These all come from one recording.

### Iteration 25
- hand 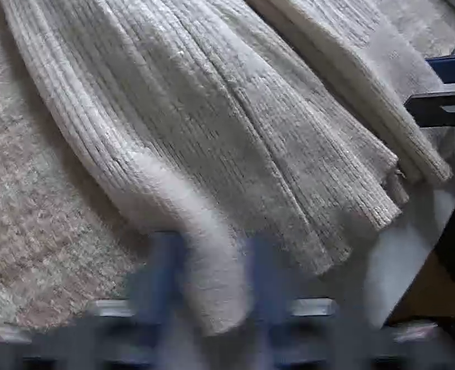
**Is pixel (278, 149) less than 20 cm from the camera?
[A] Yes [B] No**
A

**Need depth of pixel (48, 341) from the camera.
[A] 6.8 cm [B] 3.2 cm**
A

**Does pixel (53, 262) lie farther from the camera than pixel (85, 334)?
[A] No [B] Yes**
B


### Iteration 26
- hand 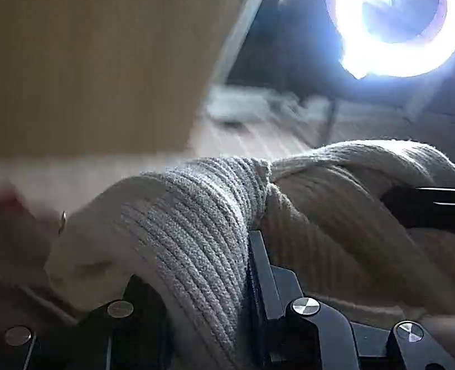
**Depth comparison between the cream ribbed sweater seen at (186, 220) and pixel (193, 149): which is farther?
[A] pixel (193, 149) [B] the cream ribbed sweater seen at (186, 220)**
A

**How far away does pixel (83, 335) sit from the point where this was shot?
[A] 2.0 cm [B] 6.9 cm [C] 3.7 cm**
B

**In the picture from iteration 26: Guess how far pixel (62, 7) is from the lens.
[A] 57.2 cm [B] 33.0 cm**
B

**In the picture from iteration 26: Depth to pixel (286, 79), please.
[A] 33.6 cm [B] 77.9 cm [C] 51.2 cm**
B

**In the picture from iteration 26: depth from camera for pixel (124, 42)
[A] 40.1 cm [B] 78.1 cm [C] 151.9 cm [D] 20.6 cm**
A

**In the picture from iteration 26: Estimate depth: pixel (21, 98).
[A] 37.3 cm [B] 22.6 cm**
A

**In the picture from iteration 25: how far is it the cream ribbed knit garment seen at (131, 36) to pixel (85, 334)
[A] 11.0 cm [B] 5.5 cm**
A

